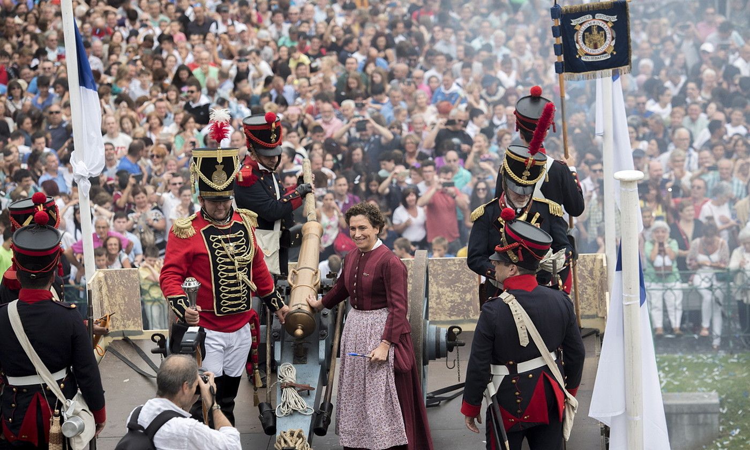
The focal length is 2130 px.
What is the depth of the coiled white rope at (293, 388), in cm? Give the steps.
Edge pixels: (289, 362), (289, 415)
Real size ≈ 34.2 cm
Apparent size = 415 − 362 = 53 px
Distance from the camera = focal length × real size ÷ apparent size = 2130 × 34.2 ÷ 53 = 1374.5 cm
